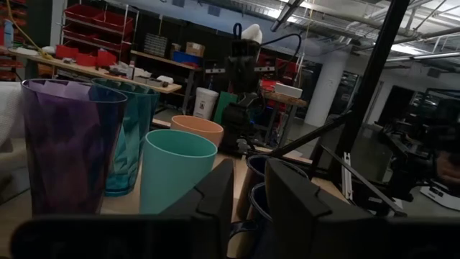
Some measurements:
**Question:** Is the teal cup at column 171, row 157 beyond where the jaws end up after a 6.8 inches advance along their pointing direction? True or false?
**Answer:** false

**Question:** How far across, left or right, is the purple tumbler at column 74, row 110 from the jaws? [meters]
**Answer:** left by 0.151

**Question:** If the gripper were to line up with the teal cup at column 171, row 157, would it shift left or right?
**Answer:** left

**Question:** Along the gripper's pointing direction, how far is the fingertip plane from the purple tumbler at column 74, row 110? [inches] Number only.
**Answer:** 4.1

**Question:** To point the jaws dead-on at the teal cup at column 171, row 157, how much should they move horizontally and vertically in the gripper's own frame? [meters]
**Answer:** left by 0.067 / down by 0.043

